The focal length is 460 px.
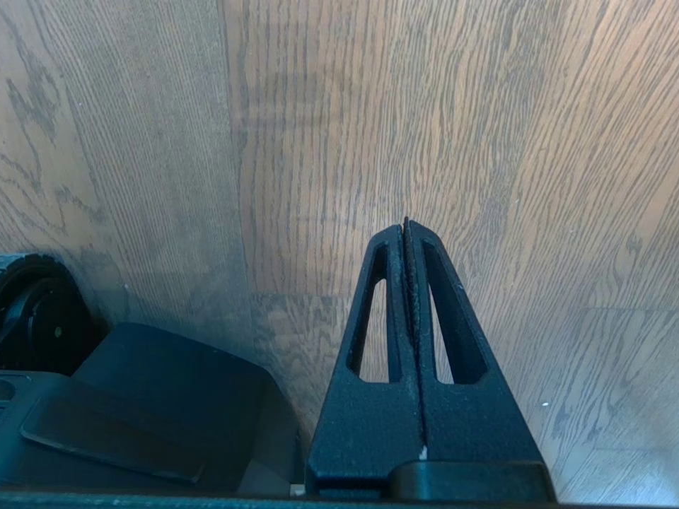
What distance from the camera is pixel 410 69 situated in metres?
0.356

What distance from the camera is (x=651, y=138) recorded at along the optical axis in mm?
380

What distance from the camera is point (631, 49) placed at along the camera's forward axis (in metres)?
0.339

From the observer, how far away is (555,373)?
1.871ft

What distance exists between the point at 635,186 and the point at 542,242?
0.319 ft

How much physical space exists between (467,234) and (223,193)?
241 mm

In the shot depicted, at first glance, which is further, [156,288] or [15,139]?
[156,288]

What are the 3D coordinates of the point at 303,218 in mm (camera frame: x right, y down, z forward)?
(-36, -35, 441)

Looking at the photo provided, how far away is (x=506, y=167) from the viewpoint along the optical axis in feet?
1.322

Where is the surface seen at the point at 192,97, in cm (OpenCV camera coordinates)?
(-12.1, -12.8, 37.6)

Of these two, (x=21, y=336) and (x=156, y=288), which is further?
(x=156, y=288)

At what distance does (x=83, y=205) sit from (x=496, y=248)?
40.7 cm

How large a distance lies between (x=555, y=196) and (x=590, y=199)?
36mm

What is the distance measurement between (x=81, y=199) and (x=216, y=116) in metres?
0.162

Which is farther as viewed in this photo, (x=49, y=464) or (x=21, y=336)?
(x=21, y=336)

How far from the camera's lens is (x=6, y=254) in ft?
1.444

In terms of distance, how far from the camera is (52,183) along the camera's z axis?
429mm

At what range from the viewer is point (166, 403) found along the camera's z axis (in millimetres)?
392

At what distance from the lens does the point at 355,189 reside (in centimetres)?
42.2

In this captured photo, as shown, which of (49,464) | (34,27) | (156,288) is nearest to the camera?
(49,464)

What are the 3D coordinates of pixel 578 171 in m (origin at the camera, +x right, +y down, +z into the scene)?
(0.220, -0.077, 0.402)

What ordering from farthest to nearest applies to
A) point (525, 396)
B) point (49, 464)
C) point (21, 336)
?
point (525, 396), point (21, 336), point (49, 464)

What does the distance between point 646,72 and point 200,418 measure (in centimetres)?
47.1
